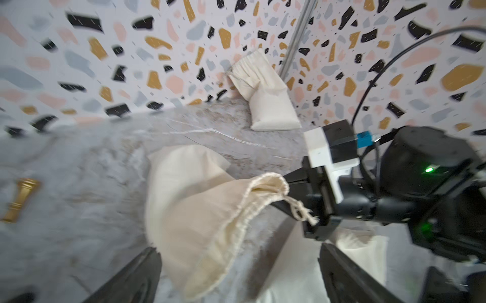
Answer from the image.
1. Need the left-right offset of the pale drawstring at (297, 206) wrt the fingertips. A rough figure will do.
Right: 3 inches
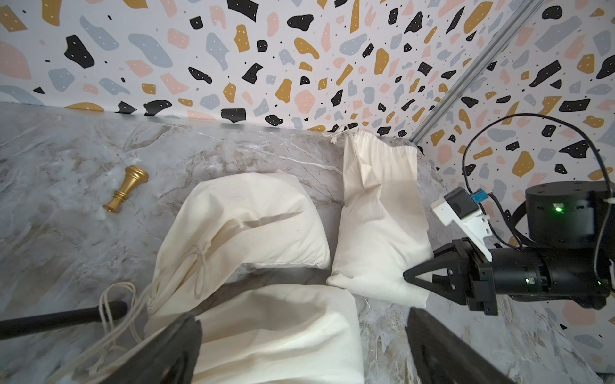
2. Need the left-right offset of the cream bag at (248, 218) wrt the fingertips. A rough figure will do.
Left: 3 inches
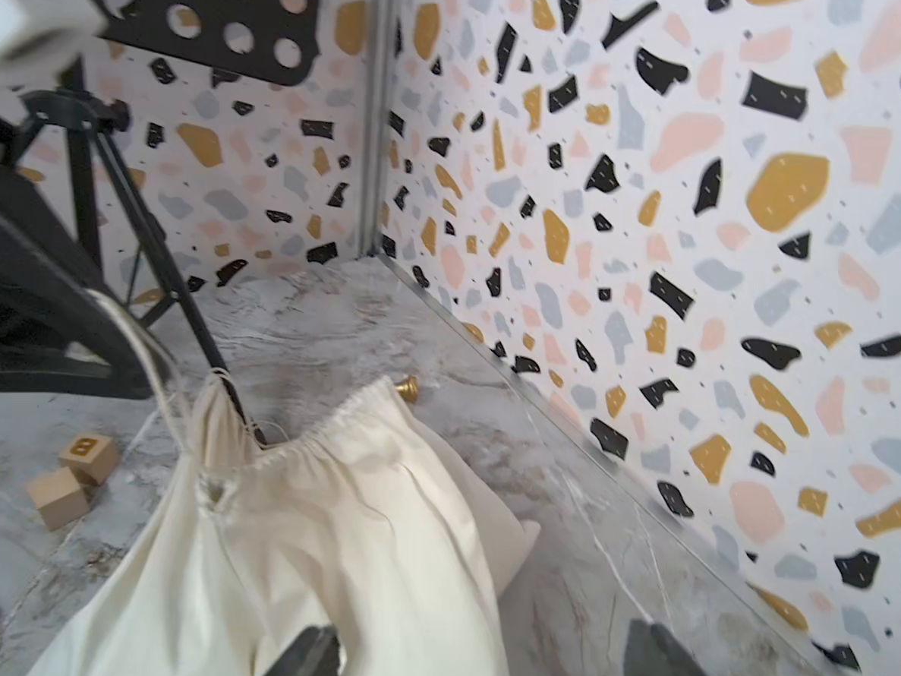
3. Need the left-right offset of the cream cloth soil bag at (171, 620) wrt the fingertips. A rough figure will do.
Left: 7 inches
